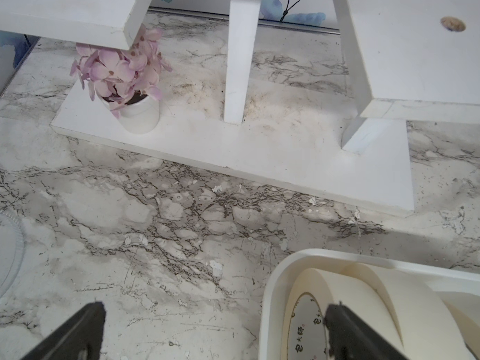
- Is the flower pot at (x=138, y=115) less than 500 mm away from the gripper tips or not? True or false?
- true
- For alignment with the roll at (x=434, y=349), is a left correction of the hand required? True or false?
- false
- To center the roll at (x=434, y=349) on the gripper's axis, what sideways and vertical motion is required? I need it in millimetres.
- 124 mm to the right, then 49 mm down
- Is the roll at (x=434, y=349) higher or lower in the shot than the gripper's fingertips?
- lower
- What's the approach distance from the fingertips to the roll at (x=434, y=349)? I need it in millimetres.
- roughly 15 mm
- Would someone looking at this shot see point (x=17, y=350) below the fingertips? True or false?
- true
